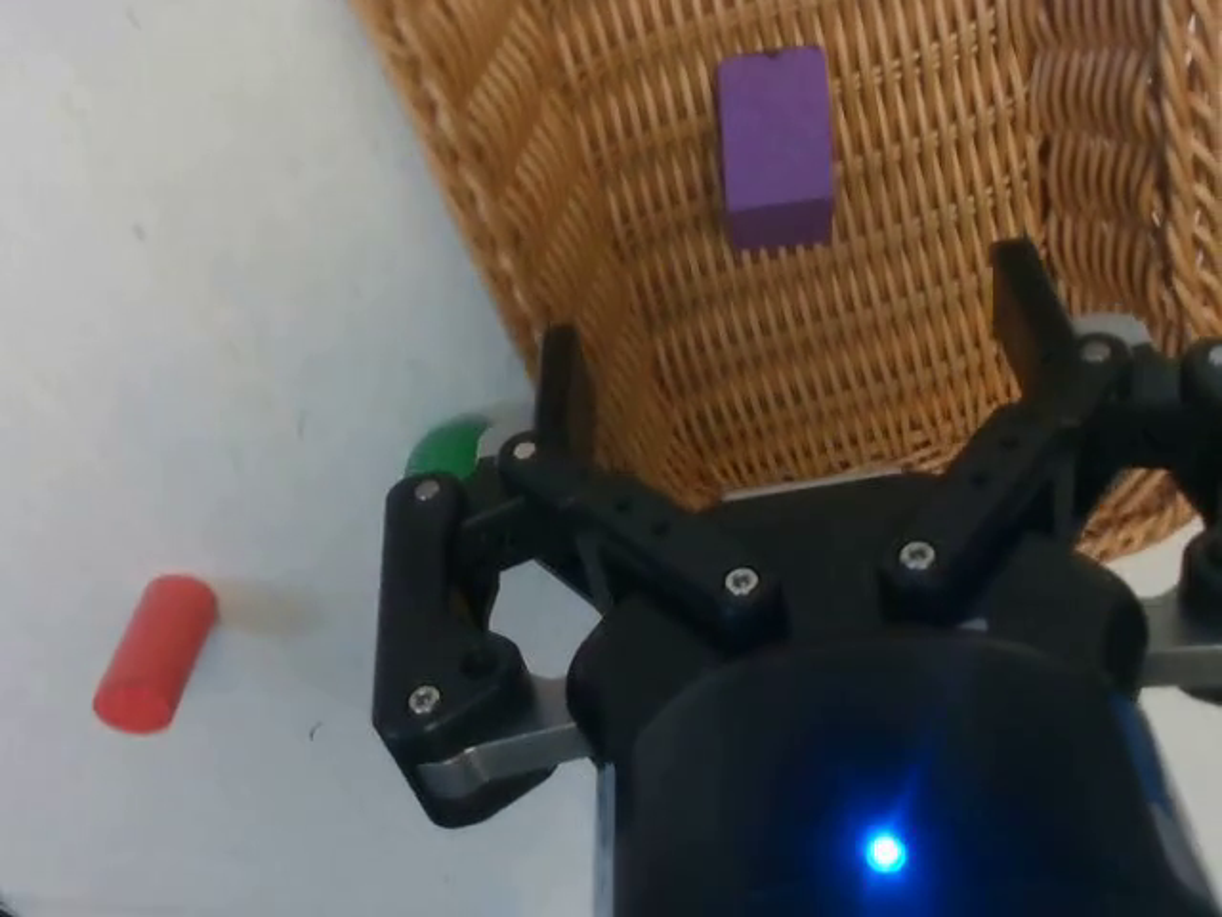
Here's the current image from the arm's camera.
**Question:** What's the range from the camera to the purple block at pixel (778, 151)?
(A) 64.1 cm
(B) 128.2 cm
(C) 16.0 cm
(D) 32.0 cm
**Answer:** (D)

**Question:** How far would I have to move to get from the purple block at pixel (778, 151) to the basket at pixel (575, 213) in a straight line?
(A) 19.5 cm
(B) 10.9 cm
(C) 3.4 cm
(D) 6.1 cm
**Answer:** (D)

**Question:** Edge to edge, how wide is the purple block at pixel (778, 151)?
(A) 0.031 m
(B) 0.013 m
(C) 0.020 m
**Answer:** (A)

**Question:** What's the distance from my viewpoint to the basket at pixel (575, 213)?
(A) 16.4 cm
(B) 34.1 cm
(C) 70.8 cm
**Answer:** (B)

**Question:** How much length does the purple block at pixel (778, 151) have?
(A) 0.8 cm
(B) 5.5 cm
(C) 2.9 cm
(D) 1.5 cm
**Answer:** (B)

